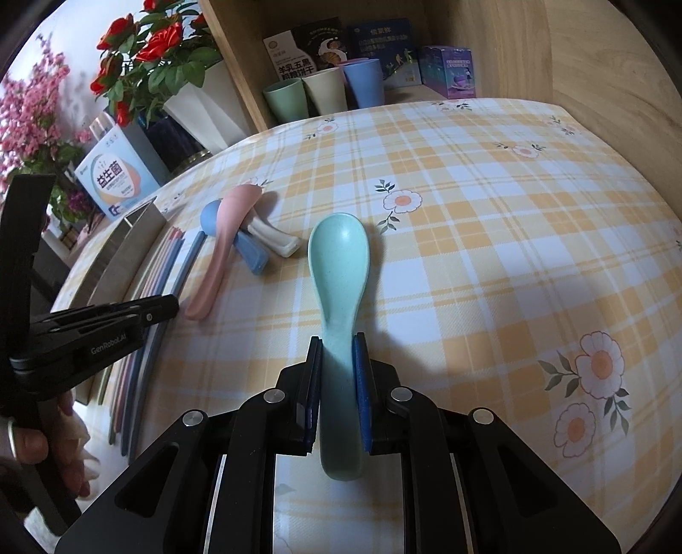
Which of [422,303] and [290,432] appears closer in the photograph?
[290,432]

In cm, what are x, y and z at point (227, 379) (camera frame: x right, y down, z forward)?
(-6.4, 5.6, 13.8)

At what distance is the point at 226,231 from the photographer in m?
0.20

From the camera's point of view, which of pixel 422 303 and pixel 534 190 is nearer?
pixel 422 303

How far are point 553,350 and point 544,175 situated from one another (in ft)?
0.57

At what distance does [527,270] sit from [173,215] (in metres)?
0.41

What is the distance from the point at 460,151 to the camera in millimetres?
219

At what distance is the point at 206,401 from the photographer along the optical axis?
0.431 ft

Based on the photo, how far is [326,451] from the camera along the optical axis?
0.304 feet

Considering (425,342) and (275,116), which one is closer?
(425,342)

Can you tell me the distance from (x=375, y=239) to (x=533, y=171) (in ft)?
0.56

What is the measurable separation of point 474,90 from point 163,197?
0.65 meters

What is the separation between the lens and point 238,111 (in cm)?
37.2

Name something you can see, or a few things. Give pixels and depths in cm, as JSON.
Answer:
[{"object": "mint-green spoon", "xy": [338, 252], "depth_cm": 15.8}]

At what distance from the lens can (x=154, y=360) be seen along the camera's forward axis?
16.2cm

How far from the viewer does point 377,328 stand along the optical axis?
0.439 feet

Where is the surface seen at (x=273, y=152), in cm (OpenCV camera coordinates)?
(-8.9, -18.5, 33.4)

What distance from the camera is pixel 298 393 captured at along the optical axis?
8.0 cm
